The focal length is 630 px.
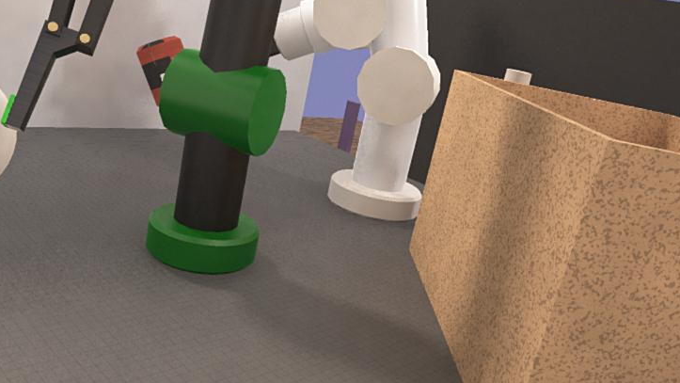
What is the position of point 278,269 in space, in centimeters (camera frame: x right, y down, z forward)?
(-6.1, 7.8, 63.1)

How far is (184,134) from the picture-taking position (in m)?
0.586

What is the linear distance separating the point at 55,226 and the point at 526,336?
0.455m

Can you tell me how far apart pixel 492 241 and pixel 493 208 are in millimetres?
28

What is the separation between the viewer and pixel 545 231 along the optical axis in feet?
1.328

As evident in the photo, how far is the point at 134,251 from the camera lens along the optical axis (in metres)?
0.600

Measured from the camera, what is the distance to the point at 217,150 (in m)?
0.569

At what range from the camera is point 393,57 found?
80.2 cm

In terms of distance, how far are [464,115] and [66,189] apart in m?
0.453

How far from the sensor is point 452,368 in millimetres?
518

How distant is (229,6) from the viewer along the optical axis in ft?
1.786

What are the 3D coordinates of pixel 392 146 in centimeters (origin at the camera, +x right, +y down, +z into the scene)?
(7.1, -6.1, 84.7)

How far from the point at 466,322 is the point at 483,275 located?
0.046 m

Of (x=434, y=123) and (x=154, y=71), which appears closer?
(x=154, y=71)

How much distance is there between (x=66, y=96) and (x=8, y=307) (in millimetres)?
567

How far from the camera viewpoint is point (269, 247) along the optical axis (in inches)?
26.74

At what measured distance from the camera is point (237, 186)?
0.594 metres

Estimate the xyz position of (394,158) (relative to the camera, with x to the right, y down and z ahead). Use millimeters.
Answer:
(74, -45, 853)

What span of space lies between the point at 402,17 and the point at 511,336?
49.8 cm
